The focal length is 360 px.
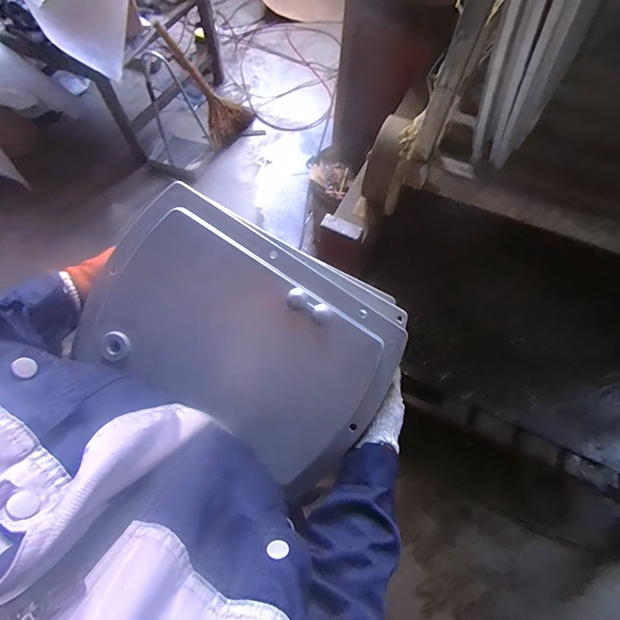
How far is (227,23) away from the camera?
2177 mm

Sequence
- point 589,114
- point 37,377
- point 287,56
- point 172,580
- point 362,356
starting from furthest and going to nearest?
point 287,56
point 589,114
point 362,356
point 37,377
point 172,580

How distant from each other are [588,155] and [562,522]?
114.8 cm

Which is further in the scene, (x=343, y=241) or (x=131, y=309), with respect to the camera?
(x=343, y=241)

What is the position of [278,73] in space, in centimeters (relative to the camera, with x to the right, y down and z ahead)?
(-18.5, -137.2, 210.8)

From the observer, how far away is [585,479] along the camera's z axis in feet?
3.688

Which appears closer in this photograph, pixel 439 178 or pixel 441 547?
pixel 439 178

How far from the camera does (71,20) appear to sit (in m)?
1.224

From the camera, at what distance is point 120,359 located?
0.441m

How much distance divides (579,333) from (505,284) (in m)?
0.291

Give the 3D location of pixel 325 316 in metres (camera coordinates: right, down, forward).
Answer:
(0.018, 0.008, 0.428)

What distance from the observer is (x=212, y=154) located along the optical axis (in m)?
1.866

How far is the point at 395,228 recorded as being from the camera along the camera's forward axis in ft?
4.563

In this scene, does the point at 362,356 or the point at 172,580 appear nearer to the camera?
the point at 172,580

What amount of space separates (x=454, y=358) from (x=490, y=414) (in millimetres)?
206

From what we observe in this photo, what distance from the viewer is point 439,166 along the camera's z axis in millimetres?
554

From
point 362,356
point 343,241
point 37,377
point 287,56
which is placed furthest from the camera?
point 287,56

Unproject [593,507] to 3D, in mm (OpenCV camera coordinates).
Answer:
(907, 632, 1161)

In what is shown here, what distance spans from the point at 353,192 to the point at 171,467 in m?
0.597

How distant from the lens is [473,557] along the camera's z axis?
3.846 ft

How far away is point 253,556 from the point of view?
224 millimetres

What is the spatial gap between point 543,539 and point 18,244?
8.284ft

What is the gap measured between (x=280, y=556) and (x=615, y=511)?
1438 mm
